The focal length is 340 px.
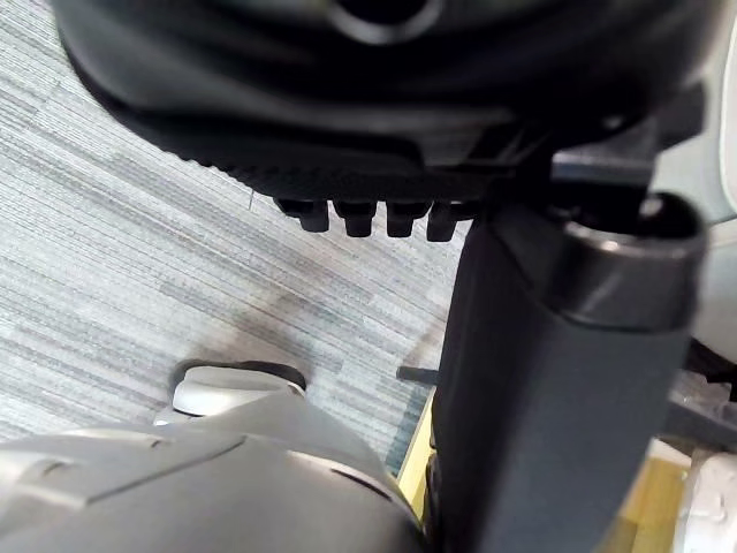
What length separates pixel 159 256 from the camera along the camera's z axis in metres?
0.464

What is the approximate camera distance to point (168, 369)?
46.3 cm

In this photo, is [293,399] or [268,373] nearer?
[293,399]

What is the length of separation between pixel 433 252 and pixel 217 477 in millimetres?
539

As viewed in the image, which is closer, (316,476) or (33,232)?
(316,476)

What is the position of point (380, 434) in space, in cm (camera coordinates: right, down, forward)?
(-0.2, 22.3, 54.5)

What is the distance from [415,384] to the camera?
1.861 ft

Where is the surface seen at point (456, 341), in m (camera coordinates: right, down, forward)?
(0.016, 0.010, 0.071)

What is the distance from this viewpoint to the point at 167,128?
0.161 feet

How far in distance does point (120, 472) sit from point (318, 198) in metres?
0.071

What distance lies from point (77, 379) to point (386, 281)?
1.419 feet

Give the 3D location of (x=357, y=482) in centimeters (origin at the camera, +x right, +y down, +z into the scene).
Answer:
(-0.6, 4.9, 9.0)

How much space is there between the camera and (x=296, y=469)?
83mm

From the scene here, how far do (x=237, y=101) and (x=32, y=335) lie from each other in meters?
0.569

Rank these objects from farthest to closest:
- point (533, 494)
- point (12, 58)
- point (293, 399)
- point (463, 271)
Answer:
1. point (12, 58)
2. point (293, 399)
3. point (463, 271)
4. point (533, 494)

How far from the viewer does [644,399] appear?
1.59 inches

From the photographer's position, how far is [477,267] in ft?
0.204

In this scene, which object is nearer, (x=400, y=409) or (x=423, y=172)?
(x=423, y=172)

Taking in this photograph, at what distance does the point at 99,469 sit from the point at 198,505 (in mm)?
26

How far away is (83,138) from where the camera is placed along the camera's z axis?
0.442 m

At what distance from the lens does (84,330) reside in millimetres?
440

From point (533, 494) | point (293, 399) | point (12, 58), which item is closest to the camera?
point (533, 494)

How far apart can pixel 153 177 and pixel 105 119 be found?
0.309 feet
